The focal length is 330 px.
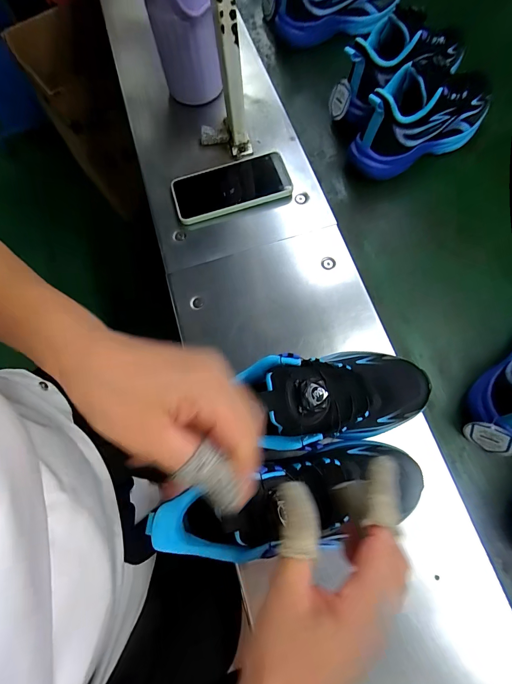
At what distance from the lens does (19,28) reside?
2.919 feet

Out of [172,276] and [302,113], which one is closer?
[172,276]

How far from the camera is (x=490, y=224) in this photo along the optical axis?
0.455m

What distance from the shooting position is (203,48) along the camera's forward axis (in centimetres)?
45.5

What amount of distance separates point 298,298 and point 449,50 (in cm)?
44.1

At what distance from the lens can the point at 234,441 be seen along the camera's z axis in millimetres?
185

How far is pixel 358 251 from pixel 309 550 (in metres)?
0.371

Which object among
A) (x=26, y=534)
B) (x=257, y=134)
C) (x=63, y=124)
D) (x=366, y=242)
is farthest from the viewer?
(x=63, y=124)

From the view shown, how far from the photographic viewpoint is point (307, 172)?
1.574 ft

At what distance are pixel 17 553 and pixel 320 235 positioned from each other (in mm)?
424

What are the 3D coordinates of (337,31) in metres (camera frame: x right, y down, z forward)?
(0.140, -0.534, 0.575)

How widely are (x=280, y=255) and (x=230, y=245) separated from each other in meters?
0.069

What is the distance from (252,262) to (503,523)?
40.5 cm

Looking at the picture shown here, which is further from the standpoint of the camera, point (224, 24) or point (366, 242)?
point (366, 242)

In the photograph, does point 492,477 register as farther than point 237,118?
No

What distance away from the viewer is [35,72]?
889mm

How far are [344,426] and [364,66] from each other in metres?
0.473

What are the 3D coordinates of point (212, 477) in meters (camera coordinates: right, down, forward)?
(-0.023, 0.072, 0.177)

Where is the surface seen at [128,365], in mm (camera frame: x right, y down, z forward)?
(-66, 12, 173)

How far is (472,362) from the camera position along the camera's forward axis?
0.405 metres

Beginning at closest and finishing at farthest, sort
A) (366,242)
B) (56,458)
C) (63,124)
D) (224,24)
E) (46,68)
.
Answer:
1. (56,458)
2. (224,24)
3. (366,242)
4. (46,68)
5. (63,124)

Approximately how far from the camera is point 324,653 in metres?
0.170

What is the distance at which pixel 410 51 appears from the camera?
0.442m
